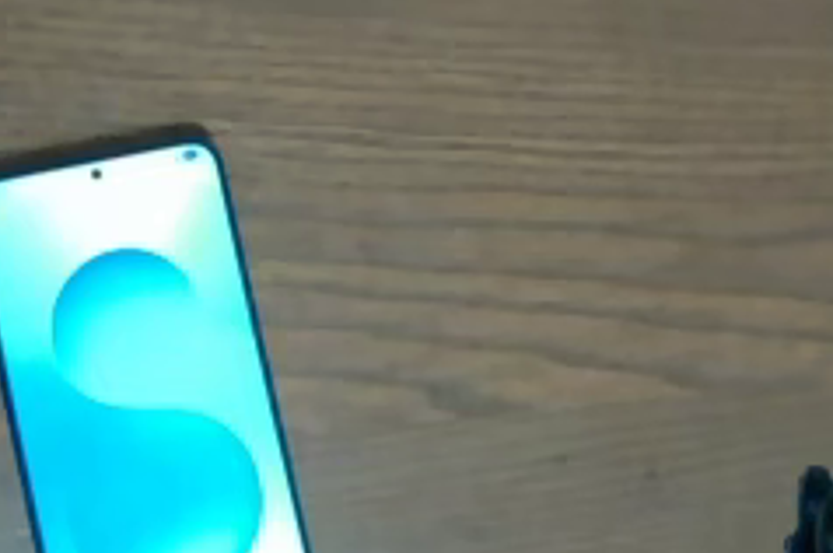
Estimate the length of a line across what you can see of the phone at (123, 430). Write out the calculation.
Physical size ≈ 7.3 cm
Opposite edges: (17, 454), (274, 397)
Size in pixels = sqrt((274 - 17)^2 + (454 - 397)^2) = 263 px
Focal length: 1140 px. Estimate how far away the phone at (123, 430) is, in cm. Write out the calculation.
Depth = focal length * physical size / size in pixels = 1140 * 7.3 / 263 = 31.6 cm
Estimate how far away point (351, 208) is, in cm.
36.6
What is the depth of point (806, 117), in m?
0.44
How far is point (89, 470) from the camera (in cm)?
31.5
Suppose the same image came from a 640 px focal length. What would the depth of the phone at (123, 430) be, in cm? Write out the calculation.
Depth = focal length * physical size / size in pixels = 640 * 7.3 / 263 = 17.8 cm
